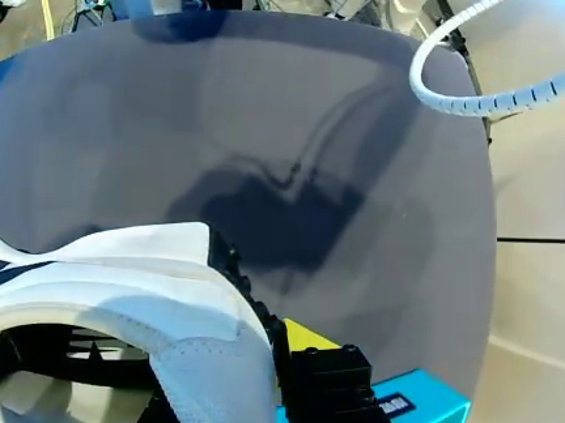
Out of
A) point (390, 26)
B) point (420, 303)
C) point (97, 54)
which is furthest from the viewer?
point (390, 26)

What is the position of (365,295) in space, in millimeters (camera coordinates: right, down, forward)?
(126, 126, 390)

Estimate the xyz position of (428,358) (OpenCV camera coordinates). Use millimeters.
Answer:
(280, 274, 416)

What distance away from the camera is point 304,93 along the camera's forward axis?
38.5 cm

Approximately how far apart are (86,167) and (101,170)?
0.081 feet

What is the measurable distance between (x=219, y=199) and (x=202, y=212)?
28mm

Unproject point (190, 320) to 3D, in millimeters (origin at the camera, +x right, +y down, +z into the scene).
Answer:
(-24, 28, 65)

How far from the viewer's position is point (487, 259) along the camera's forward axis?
0.46 metres

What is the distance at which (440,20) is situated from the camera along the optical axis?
59.29 inches

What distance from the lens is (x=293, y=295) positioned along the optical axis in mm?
365

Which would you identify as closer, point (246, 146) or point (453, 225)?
point (246, 146)

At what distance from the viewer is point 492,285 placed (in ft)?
1.53

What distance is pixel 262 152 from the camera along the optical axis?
365 mm

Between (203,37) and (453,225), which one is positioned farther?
(453,225)

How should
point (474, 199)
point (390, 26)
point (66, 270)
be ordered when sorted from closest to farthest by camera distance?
1. point (66, 270)
2. point (474, 199)
3. point (390, 26)

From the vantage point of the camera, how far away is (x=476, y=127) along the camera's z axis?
0.47 m

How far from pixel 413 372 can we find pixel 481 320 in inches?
8.38

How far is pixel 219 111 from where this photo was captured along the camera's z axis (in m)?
0.35

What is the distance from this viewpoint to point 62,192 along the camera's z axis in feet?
0.98

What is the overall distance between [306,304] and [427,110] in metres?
0.40

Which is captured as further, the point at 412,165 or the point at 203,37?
the point at 412,165

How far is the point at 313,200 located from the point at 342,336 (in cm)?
20.6

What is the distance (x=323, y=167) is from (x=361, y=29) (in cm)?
29.5
